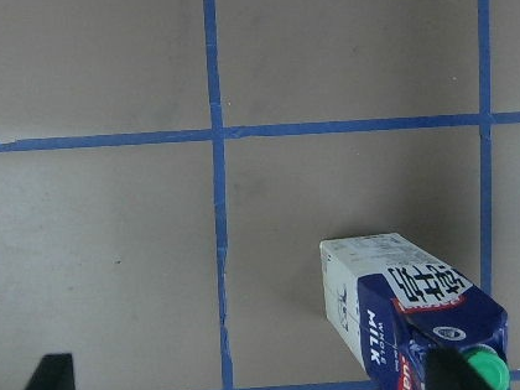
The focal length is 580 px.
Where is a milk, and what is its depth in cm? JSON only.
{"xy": [417, 322], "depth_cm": 35.0}
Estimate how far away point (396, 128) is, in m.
0.506
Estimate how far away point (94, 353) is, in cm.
52.1
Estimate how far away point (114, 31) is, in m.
0.493
